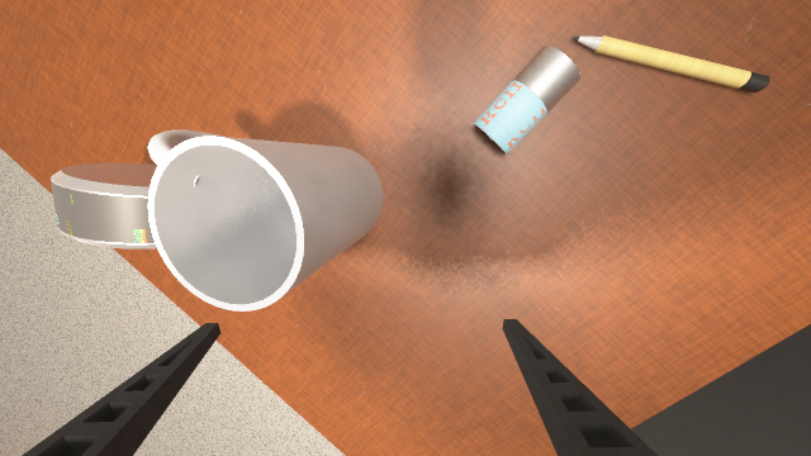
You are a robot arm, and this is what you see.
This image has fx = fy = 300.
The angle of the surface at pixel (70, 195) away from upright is 90°.
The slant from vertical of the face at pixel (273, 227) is 0°.
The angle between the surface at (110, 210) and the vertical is 63°.
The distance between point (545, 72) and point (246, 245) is 17.6 centimetres.
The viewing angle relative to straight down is 18°.
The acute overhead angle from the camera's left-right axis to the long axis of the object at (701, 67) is 17°.
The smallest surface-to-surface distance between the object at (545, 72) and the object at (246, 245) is 6.8 centimetres.
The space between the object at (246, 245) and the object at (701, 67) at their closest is 13.2 centimetres.
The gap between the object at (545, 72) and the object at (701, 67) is 1.5 centimetres.
